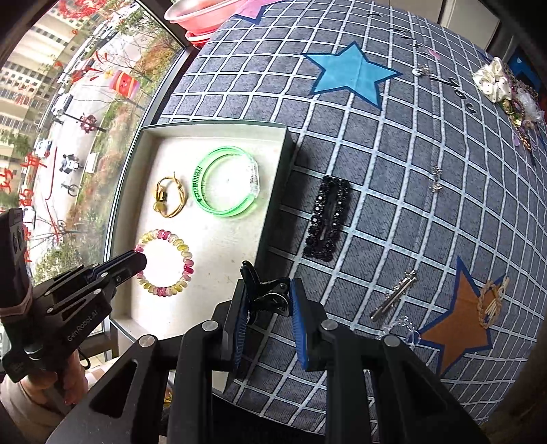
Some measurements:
[request] Checking: how far is the checked tablecloth at pixel (392, 143) from my camera right now? Use a full sentence.
[reply] Measured from the camera, the checked tablecloth at pixel (392, 143) is 18.3 centimeters away.
[request] does the surface at (361, 353) sit further than 10 centimeters away from the lens
[reply] No
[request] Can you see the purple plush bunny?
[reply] No
[request] For this image, determine the depth of the surface at (239, 62). Tell me briefly.
[reply] The surface at (239, 62) is at a depth of 23.8 centimeters.
